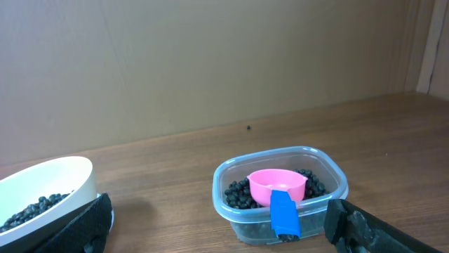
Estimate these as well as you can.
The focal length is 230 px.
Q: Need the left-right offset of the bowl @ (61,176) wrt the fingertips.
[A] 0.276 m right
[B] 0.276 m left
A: B
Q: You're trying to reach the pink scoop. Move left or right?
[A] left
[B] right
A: B
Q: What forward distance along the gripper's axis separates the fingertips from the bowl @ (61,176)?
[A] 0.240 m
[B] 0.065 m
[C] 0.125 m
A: A
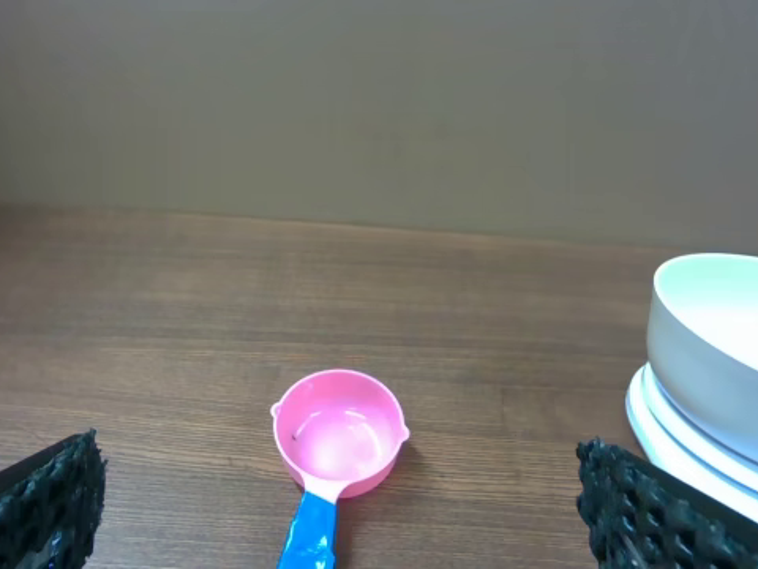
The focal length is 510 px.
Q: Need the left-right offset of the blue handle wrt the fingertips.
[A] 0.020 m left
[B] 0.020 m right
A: A
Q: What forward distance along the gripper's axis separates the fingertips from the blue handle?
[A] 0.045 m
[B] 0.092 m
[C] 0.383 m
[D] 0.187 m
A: B
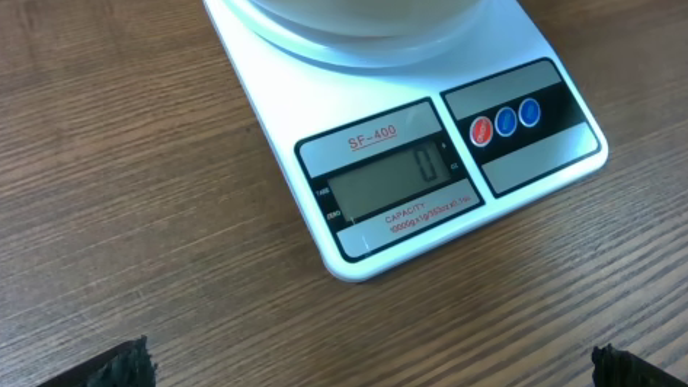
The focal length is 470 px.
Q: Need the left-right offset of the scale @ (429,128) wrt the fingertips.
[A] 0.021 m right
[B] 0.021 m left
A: A
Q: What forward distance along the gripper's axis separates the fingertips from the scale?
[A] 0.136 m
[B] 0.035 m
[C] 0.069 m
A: A
